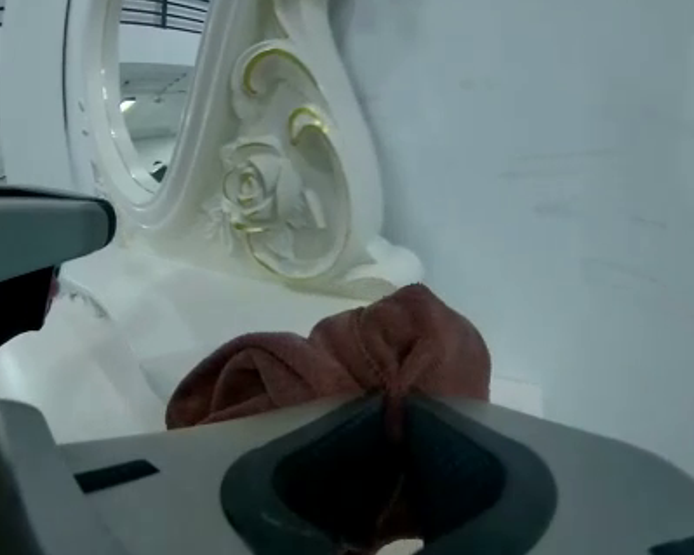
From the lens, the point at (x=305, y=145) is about 14.9 centimeters away.
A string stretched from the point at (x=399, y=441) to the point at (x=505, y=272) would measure 12.2 centimeters.
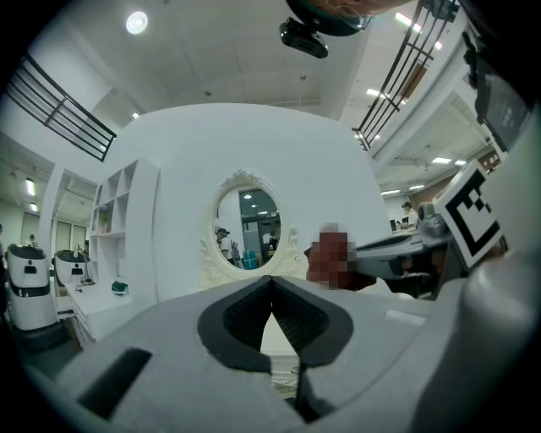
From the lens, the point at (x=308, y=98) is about 378.1 centimeters away.
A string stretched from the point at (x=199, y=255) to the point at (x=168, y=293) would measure 46.6 centimeters.
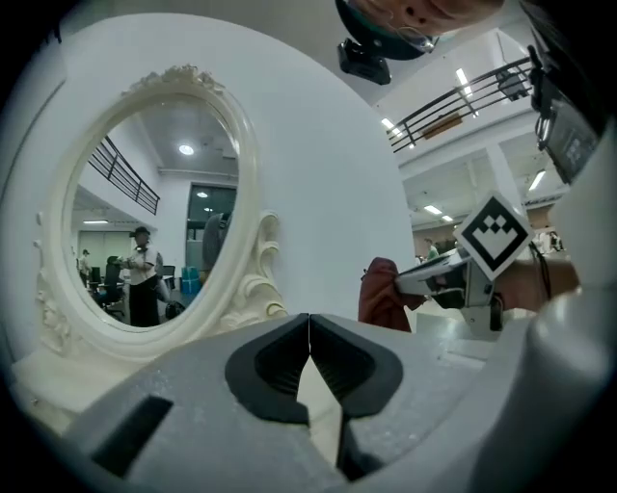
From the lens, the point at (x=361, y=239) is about 44.2 centimeters away.
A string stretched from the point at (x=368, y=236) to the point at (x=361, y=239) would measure 4.2 centimeters.
